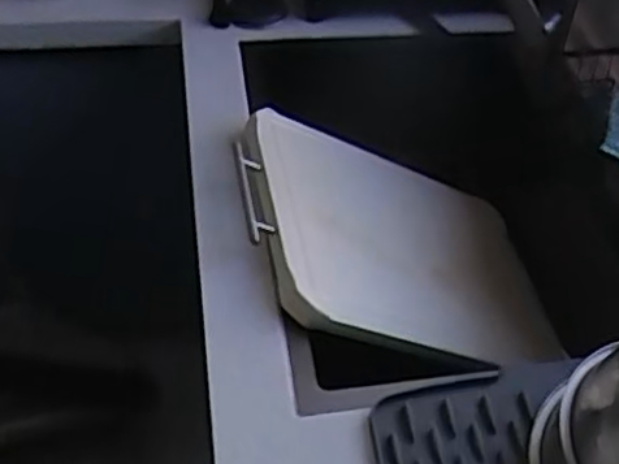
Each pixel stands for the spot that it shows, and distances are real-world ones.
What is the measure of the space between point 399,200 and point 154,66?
17.38 inches

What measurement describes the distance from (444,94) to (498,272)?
0.321 meters

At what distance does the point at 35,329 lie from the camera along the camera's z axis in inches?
56.45

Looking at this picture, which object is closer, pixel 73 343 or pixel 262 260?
pixel 262 260

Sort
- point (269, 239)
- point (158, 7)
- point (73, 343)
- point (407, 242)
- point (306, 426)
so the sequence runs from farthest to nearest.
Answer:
point (73, 343) > point (158, 7) > point (407, 242) > point (269, 239) > point (306, 426)

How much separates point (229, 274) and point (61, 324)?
673 millimetres

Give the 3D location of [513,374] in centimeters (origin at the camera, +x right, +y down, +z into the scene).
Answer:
(18.7, 13.2, 77.2)

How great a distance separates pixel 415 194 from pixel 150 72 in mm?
443

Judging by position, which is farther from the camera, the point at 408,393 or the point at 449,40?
the point at 449,40

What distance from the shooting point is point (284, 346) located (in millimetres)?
800

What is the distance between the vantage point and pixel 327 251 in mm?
915

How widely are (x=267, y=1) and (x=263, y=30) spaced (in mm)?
56

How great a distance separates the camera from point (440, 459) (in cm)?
71.4

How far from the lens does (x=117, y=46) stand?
1.208 meters

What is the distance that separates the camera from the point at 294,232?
0.918 meters

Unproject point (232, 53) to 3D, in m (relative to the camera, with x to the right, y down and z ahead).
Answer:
(-0.105, -0.243, 1.170)

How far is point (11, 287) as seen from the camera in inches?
56.05

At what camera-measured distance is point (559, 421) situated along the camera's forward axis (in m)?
0.712

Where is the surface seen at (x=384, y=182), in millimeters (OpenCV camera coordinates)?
(89, -59, 1008)

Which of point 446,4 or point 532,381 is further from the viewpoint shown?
point 446,4

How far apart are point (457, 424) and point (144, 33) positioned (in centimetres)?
73.4

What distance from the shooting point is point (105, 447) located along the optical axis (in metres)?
1.471

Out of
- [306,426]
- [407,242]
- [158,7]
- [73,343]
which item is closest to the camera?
[306,426]
